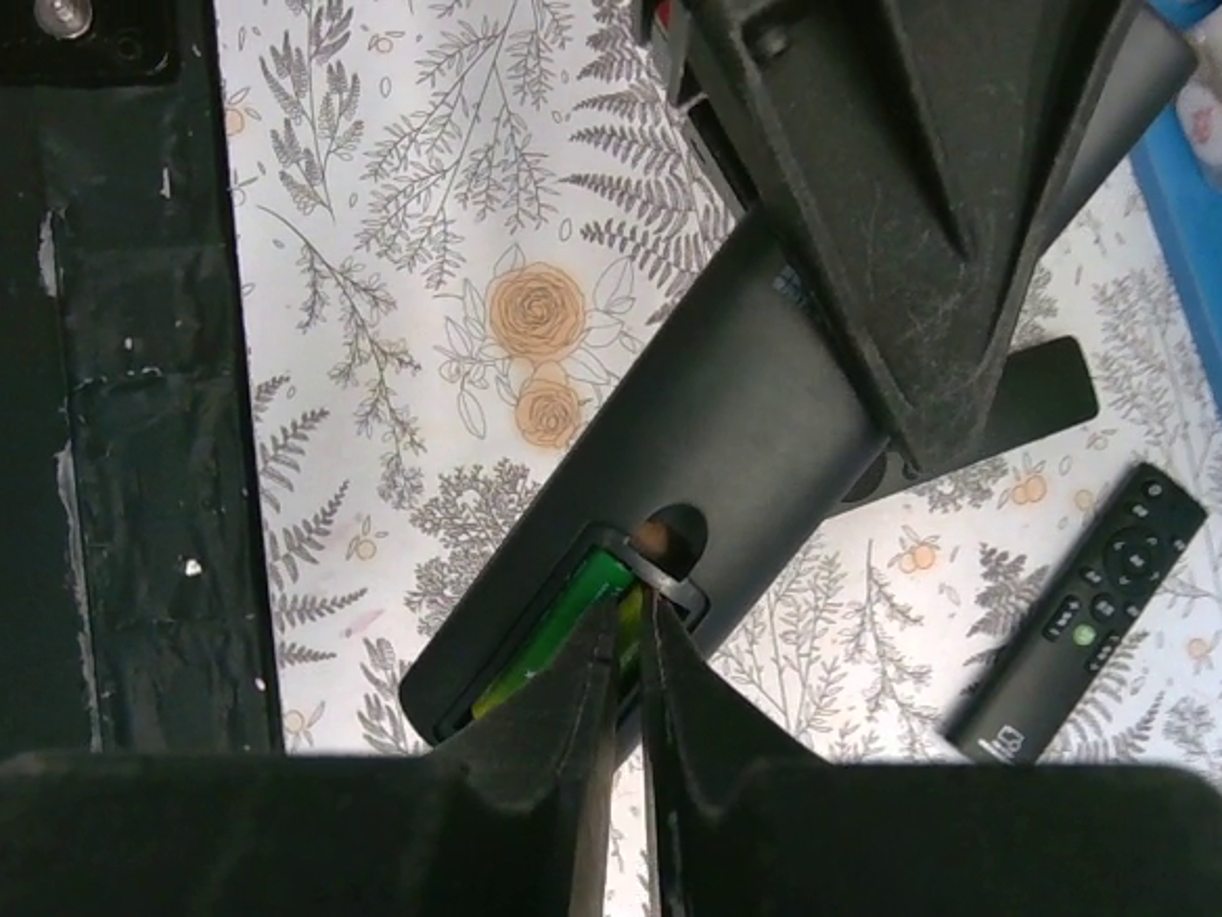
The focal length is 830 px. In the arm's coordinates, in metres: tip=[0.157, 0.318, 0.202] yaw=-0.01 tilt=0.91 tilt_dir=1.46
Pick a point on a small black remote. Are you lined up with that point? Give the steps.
Small black remote: at (1047, 668)
Spot straight below the gripper: (573, 573)
Offset right in the image ~ 0.200 m
Offset up in the image ~ -0.039 m
Image right, in the arm's axes = (cos(yaw), sin(yaw)) = (cos(-0.01), sin(-0.01)) = (1.000, -0.010)
Image up, in the arm's axes = (-sin(yaw), cos(yaw)) = (0.010, 1.000)
Move = offset right * image right + offset up * image up = 0.200 * (1.000, -0.010) + (-0.039) * (0.010, 1.000) = (0.200, -0.041) m
New position = tip + move = (0.157, 0.318) + (0.200, -0.041) = (0.357, 0.277) m
Distance to move = sqrt(0.200**2 + (-0.041)**2) = 0.204 m
Lined up (within 0.02 m)? 0.204 >= 0.02, so no
